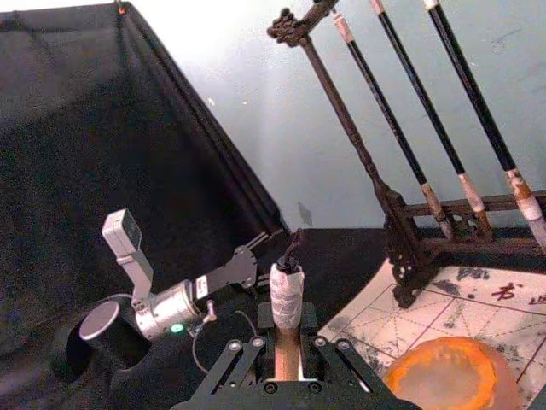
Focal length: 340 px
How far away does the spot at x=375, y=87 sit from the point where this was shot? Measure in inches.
12.4 inches
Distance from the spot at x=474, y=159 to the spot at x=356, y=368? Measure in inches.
15.4 inches
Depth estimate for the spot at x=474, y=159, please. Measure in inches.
16.5 inches
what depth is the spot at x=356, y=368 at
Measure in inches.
4.8 inches
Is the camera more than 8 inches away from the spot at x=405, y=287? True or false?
True
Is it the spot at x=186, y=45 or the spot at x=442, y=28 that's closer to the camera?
The spot at x=442, y=28
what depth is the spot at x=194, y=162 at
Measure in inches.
39.5 inches
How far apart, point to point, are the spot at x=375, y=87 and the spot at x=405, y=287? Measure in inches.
9.2 inches
